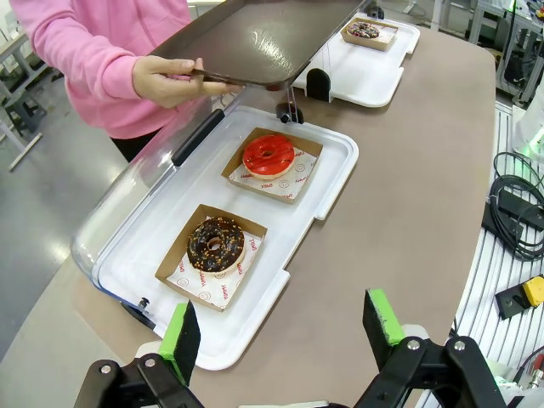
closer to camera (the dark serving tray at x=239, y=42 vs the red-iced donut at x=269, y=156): The dark serving tray.
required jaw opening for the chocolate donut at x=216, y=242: 0.088 metres.
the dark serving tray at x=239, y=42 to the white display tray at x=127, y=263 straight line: 0.417 metres.
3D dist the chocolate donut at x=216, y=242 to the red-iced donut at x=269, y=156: 0.177 metres.
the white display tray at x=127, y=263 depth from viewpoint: 0.497 metres.
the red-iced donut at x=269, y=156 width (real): 0.088 metres.
